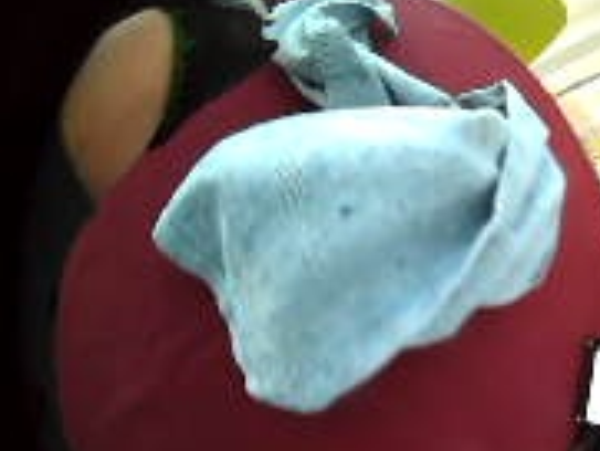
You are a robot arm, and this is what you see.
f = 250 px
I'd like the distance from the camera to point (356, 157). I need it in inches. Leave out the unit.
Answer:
3.8
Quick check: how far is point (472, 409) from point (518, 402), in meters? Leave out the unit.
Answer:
0.064
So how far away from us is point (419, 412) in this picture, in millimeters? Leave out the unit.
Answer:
128
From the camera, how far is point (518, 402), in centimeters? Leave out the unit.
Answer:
12.7
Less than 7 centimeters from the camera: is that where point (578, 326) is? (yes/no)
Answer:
No.
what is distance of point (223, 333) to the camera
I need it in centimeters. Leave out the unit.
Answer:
13.4
